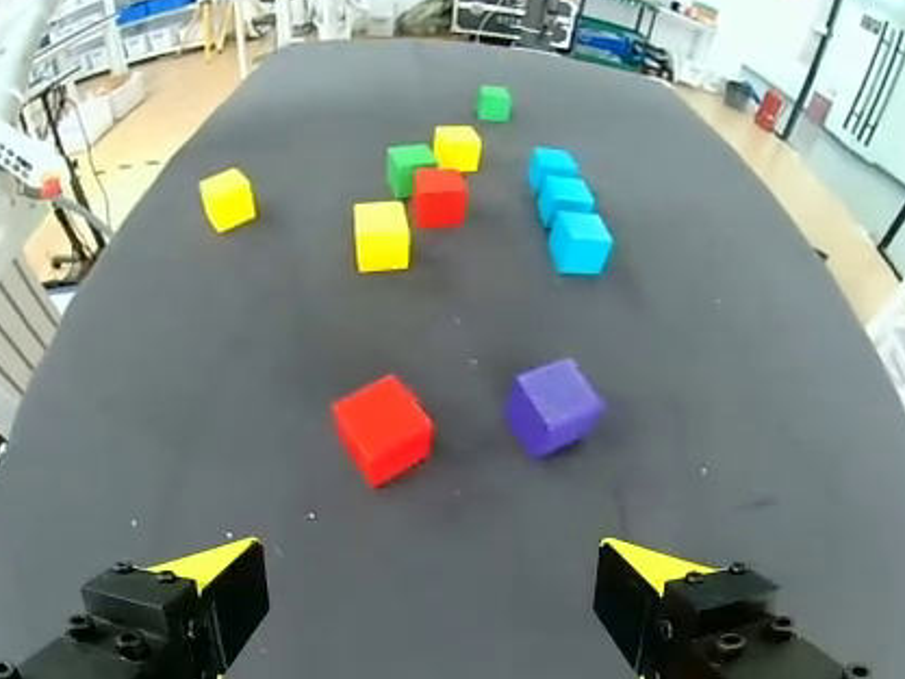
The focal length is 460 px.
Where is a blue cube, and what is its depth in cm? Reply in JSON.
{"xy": [580, 239], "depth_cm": 26.1}
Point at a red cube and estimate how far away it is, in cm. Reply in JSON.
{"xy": [383, 424], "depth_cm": 17.6}
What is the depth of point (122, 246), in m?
0.274
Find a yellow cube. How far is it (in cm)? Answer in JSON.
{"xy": [378, 222], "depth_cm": 24.8}
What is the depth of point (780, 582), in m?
0.173
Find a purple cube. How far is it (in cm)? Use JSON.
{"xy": [552, 406], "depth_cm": 18.7}
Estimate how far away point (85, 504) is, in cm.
17.0
